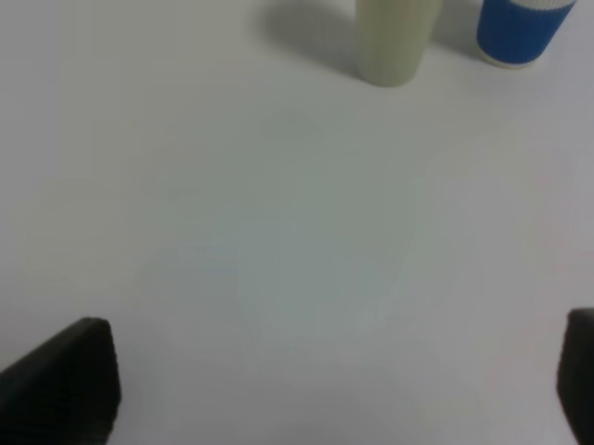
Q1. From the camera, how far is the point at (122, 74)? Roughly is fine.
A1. 0.43 metres

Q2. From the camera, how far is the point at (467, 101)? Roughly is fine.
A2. 0.42 metres

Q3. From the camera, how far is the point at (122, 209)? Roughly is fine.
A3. 0.36 metres

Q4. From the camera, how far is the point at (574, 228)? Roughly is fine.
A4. 0.36 metres

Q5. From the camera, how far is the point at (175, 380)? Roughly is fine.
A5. 0.30 metres

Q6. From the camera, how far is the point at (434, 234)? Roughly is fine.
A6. 0.35 metres

